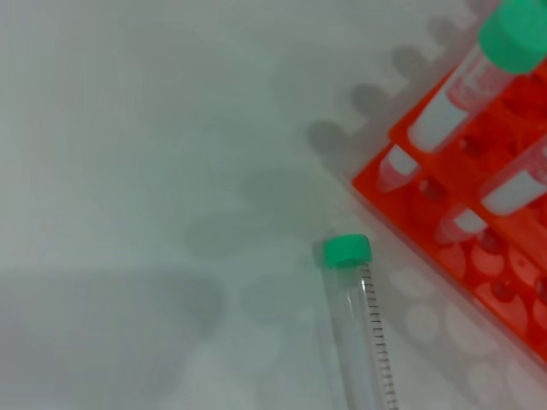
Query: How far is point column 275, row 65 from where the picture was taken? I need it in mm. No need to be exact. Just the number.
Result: 278
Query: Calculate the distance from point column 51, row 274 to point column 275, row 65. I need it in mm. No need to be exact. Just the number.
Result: 153
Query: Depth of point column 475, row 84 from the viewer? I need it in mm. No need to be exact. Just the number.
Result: 167
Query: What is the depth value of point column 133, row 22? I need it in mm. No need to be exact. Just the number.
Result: 271
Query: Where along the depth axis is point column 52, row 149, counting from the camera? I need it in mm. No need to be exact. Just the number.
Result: 235
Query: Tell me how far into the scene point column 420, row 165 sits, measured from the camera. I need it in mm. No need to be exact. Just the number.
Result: 207
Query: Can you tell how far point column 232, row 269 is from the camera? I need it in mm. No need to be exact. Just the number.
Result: 231
